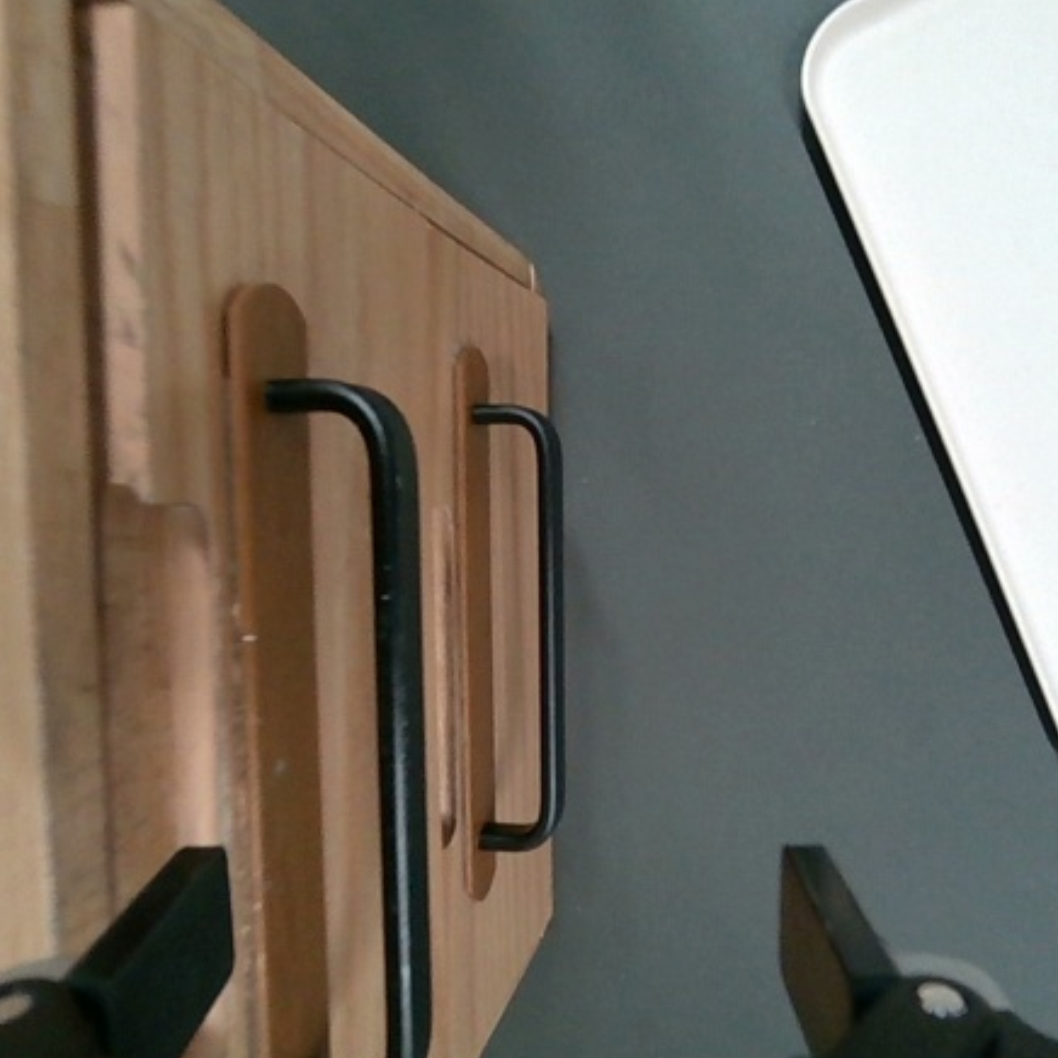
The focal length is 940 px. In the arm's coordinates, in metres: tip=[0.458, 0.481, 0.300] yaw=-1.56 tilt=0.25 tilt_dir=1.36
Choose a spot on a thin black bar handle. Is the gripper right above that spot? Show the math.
Thin black bar handle: at (384, 425)
Where the gripper would land: (698, 600)
Gap right in the picture ≈ -0.037 m
Gap up in the picture ≈ 0.075 m
Picture right, in the arm's axes = (cos(yaw), sin(yaw)) = (cos(-1.56), sin(-1.56)) = (0.011, -1.000)
Picture up, in the arm's axes = (-sin(yaw), cos(yaw)) = (1.000, 0.011)
Move = gap right * picture right + gap up * picture up = -0.037 * (0.011, -1.000) + 0.075 * (1.000, 0.011) = (0.075, 0.038) m
Goal = tip + move = (0.458, 0.481) + (0.075, 0.038) = (0.533, 0.519) m
Length of the move = sqrt(0.075^2 + 0.038^2) = 0.084 m
Lined up (within 0.02 m)? 0.084 >= 0.02, so no
